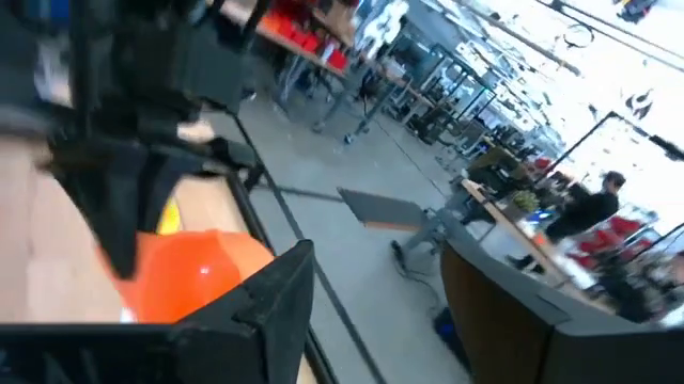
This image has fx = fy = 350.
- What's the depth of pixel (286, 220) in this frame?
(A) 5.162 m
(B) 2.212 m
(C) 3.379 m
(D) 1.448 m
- (B)
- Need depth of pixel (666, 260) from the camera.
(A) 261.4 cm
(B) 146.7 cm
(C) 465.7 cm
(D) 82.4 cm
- (A)
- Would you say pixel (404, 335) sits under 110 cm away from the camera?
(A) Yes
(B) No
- (B)
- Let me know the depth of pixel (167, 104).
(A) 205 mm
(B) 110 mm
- (A)
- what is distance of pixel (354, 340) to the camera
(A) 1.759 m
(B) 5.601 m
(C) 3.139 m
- (A)
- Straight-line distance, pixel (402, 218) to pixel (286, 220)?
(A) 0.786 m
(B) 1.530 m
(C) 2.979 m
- (B)
